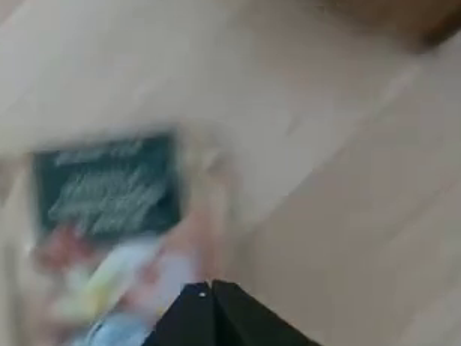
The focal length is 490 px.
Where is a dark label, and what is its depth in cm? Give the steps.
Position in the image: (107, 182)
Edges: (36, 202), (177, 181)
Span in pixels = sqrt((177 - 36)^2 + (202 - 181)^2) = 143 px
Real span: about 4.0 cm
Depth = focal length * real span / span in pixels = 490 * 4.0 / 143 = 13.7 cm
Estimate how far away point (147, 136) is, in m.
0.13
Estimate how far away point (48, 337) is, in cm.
13.7
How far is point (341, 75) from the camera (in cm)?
13.0
